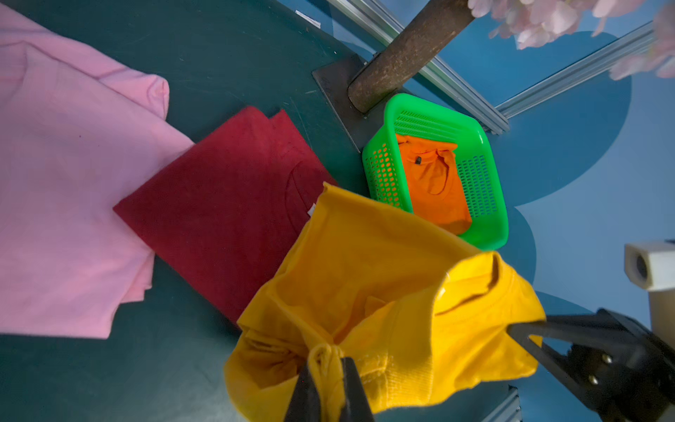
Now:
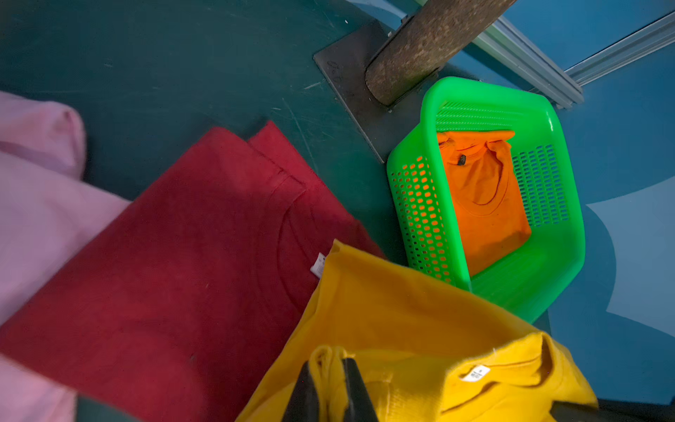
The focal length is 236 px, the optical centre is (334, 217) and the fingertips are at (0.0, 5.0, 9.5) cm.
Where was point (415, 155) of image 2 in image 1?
[381, 143]
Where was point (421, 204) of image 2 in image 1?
[385, 179]
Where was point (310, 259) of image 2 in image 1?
[307, 205]
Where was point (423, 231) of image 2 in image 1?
[387, 199]
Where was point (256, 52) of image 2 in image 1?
[273, 64]
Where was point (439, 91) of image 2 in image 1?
[396, 102]
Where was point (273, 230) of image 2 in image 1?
[283, 180]
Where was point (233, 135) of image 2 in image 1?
[260, 112]
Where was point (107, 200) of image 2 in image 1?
[182, 140]
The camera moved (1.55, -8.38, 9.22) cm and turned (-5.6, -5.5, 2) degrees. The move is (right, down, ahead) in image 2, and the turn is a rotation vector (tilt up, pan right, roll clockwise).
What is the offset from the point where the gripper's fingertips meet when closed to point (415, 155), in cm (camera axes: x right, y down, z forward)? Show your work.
Match in image 1: (381, 143)
Lens distortion: small, but non-square pixels can throw off triangulation
Estimated depth ≈ 24.1 cm
Right of the camera ≈ 8.3 cm
Down from the camera ≈ -6.0 cm
Offset = (right, down, depth) - fingertips = (8.3, -6.0, 24.1) - (0.0, 5.0, 9.5) = (8.3, -11.0, 14.6) cm
Between the fingers? no
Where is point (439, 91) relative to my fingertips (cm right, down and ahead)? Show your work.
Match in image 1: (396, 102)
Lens distortion: small, but non-square pixels can throw off triangulation
Estimated depth ≈ 23.0 cm
Right of the camera ≈ 10.3 cm
Down from the camera ≈ -11.5 cm
Offset = (right, down, depth) - fingertips = (10.3, -11.5, 23.0) - (0.0, 5.0, 9.5) = (10.3, -16.5, 13.5) cm
Between the fingers? no
